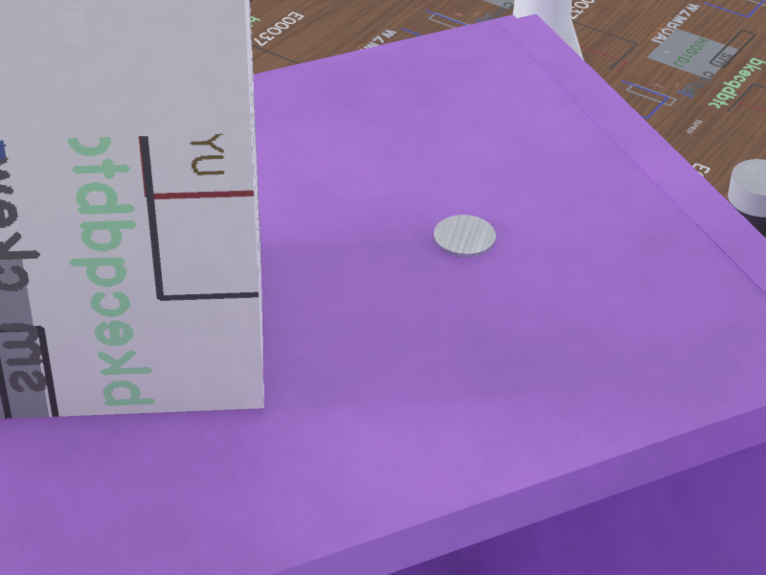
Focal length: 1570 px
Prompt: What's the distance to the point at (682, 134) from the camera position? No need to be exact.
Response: 219 cm.

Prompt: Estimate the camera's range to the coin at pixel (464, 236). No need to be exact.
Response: 48 cm.

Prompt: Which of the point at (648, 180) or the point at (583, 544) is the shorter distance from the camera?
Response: The point at (648, 180).

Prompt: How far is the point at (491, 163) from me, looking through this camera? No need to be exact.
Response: 51 cm.

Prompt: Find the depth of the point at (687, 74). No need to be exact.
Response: 231 cm.

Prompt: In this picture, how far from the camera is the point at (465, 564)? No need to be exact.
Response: 77 cm.

